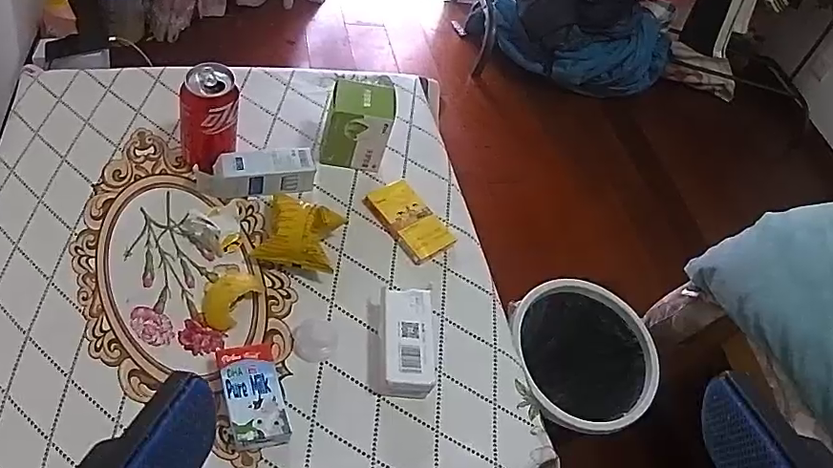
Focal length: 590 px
(1) At which pixel can you see a yellow wrapper, and how far away, in cm?
Solution: (x=294, y=230), 53 centimeters
(2) Depth estimate for the milk carton, please. A rough figure will do.
Solution: 44 centimeters
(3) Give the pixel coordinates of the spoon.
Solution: not in view
